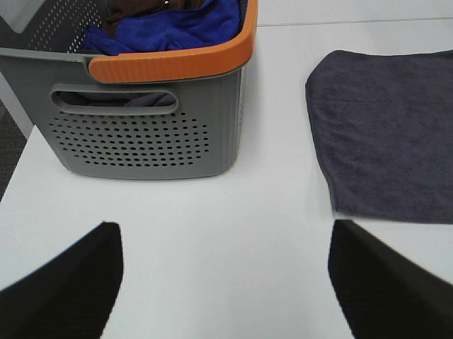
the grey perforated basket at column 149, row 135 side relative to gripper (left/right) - left
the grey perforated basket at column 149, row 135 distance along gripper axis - 26cm
